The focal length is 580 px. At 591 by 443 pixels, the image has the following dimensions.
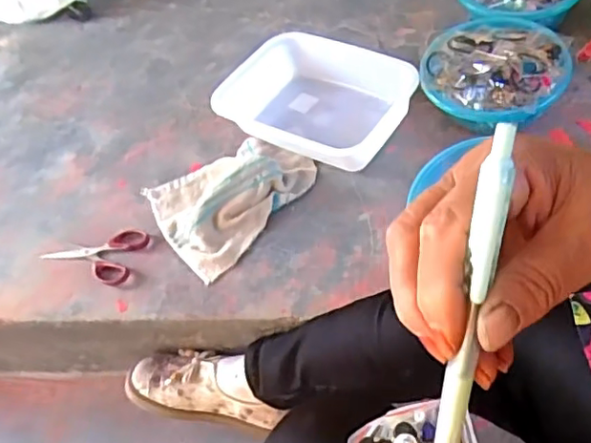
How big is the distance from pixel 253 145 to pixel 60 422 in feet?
1.66

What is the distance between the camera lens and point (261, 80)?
1.01 m

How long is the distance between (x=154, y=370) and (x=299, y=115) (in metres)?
0.45

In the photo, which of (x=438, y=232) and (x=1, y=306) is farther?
(x=1, y=306)

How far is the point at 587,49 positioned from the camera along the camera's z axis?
90.1cm

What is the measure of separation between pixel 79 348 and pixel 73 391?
11.4 cm

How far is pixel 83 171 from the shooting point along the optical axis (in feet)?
3.52

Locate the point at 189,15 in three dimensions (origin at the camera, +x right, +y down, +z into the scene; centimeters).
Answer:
(-20.9, -43.5, 128.6)

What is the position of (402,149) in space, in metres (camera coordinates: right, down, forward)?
(0.167, -0.112, 0.879)

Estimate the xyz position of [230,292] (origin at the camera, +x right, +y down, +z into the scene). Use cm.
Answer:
(-7.7, 9.3, 82.5)

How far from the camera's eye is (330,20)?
1177mm

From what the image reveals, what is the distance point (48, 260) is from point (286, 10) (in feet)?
2.16

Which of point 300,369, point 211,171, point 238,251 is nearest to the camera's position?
point 300,369

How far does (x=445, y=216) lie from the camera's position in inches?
7.40

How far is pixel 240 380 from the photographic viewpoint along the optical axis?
81.1cm

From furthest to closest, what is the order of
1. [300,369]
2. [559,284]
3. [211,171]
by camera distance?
[211,171]
[300,369]
[559,284]

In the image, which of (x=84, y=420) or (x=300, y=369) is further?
(x=84, y=420)

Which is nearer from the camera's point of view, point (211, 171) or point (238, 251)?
point (238, 251)

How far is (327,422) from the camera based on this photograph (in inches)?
15.95

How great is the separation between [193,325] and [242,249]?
0.12 m

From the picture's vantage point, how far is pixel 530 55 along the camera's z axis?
790 millimetres

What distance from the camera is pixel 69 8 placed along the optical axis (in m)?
1.38

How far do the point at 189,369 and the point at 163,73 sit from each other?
57.8cm
